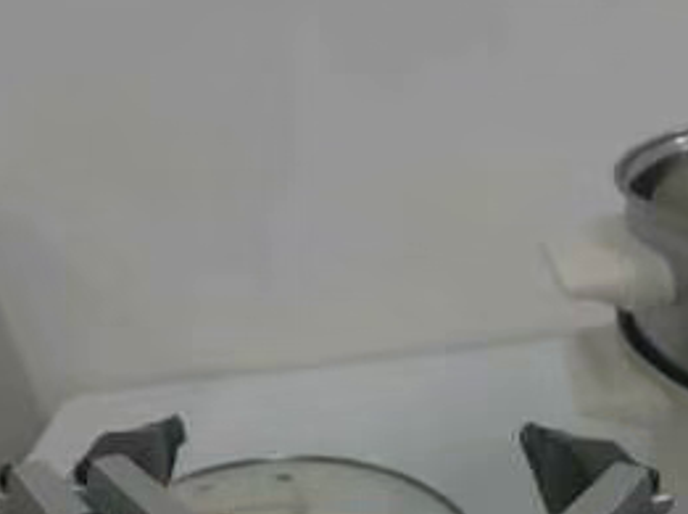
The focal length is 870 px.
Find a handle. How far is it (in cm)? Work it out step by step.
Location: (610, 270)
Edge pixels: (568, 292), (654, 253)
Size in the image = √((654 - 568)² + (292 - 253)²) = 94 px
Actual size ≈ 3.9 cm
Distance from the camera = focal length · actual size / size in the image = 870 · 3.9 / 94 = 36.1 cm
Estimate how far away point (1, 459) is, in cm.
82.2
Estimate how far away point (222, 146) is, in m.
0.728
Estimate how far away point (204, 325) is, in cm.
77.4
